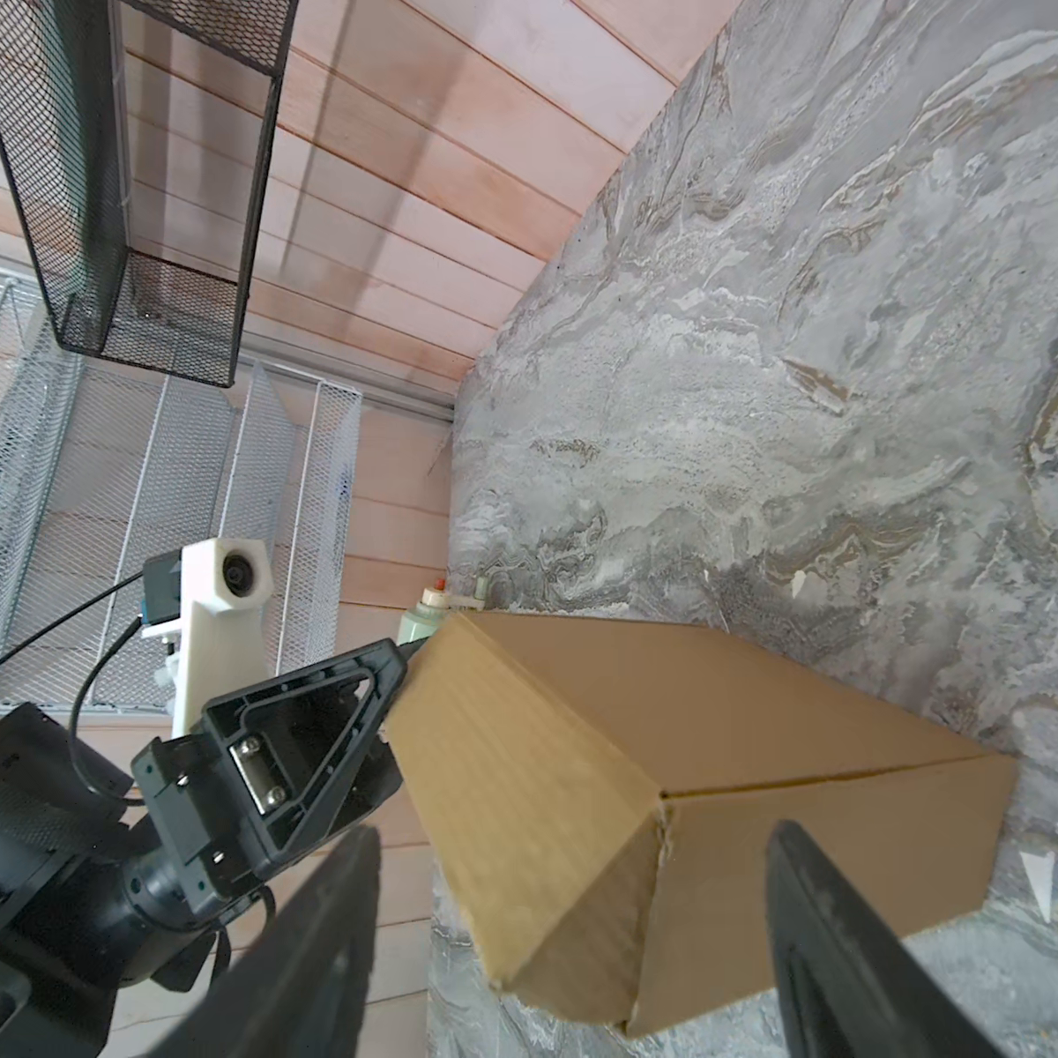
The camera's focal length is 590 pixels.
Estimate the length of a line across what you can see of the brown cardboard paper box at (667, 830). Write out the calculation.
Real span ≈ 19.3 cm
Endpoints: (398, 759), (967, 911)
Apparent span = √((967 − 398)² + (911 − 759)²) = 589 px
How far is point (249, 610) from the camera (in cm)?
28.6
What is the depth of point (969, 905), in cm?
19.7
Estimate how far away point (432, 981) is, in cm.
56.4
